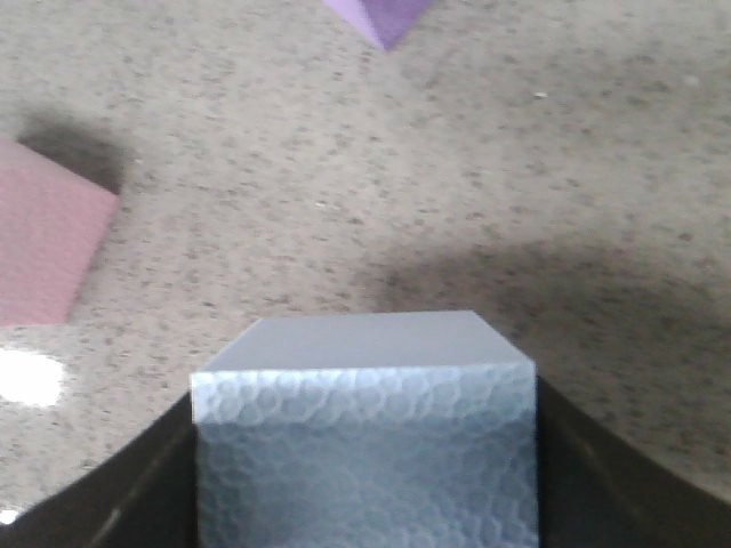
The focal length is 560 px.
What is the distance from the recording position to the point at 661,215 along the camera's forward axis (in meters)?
0.185

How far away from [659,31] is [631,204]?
59 mm

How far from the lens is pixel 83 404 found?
0.232 meters

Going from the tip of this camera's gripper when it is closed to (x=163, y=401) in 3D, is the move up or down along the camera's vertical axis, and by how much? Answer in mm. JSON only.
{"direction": "down", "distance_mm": 23}

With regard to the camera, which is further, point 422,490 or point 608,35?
point 608,35

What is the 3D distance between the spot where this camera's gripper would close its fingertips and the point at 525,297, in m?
0.096

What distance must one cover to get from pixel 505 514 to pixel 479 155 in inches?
5.12

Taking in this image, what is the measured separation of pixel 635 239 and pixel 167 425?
6.21 inches

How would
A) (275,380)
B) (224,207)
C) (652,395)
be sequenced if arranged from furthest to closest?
1. (224,207)
2. (652,395)
3. (275,380)

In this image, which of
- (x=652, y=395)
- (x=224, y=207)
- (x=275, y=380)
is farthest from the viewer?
(x=224, y=207)

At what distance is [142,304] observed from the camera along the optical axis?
0.228 metres

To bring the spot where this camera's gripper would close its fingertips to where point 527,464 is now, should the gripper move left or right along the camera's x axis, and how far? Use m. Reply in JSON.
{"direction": "right", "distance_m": 0.027}

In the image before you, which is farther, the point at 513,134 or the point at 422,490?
the point at 513,134

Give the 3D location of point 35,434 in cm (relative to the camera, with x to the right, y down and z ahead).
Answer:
(-13.6, 7.2, 23.6)

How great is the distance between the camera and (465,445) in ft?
0.334

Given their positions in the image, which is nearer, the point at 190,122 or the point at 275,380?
the point at 275,380

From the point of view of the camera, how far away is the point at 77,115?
242 millimetres

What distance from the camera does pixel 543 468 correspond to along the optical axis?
95 millimetres

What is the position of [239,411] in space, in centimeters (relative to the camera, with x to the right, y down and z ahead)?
(-2.2, 2.7, 10.2)

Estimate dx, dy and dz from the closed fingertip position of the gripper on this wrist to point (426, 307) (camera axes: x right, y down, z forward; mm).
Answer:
(20, -15, 84)

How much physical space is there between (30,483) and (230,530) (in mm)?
181

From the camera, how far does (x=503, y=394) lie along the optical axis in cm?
10.1

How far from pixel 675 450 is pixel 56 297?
230 millimetres

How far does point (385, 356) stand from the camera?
0.109 m

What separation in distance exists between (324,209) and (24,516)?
0.154 meters

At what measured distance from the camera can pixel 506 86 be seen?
200 millimetres

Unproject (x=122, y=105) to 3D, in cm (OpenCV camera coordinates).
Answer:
(-10.0, -6.5, 23.7)
